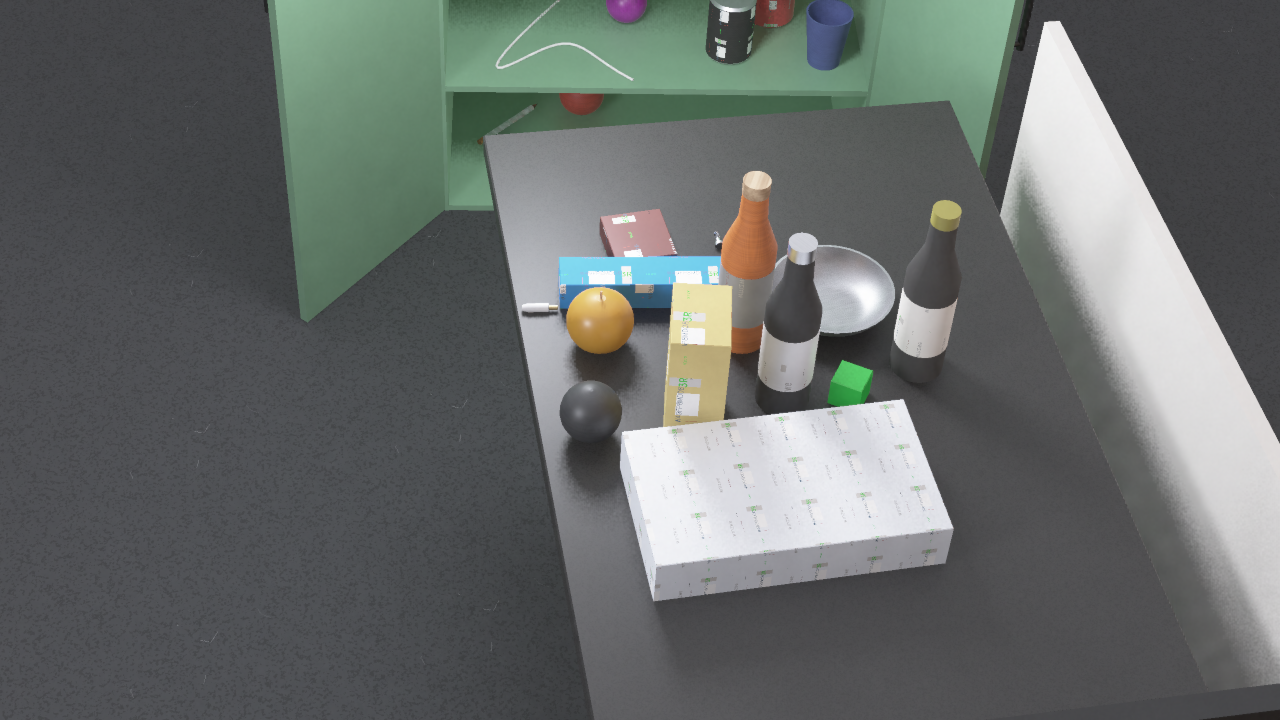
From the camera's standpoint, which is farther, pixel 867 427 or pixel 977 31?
pixel 977 31

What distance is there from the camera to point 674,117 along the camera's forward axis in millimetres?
3549

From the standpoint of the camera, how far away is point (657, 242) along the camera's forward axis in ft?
7.765

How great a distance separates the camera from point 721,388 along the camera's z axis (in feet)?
6.898

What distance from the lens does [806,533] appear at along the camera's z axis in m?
2.034

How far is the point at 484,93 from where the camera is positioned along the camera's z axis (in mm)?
3571

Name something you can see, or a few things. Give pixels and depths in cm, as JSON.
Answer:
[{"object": "bottle", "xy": [928, 300], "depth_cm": 217.5}, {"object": "bowl", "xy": [848, 290], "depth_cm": 235.9}]

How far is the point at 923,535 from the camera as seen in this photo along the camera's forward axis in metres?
2.046

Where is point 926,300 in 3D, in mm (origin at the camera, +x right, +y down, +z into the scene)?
(306, -64, 2176)

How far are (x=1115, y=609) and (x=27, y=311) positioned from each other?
1840 millimetres

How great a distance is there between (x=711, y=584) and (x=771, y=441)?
0.175 meters

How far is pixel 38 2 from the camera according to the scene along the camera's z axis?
12.183 ft

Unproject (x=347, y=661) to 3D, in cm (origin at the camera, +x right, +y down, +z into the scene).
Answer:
(-39.3, 40.5, 273.2)

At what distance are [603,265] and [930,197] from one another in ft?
1.442

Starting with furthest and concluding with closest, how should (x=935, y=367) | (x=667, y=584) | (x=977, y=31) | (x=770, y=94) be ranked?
(x=770, y=94)
(x=977, y=31)
(x=935, y=367)
(x=667, y=584)

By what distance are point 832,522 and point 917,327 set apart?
27.8 centimetres

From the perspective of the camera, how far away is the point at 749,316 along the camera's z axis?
224.3cm

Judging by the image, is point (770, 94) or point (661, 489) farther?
point (770, 94)
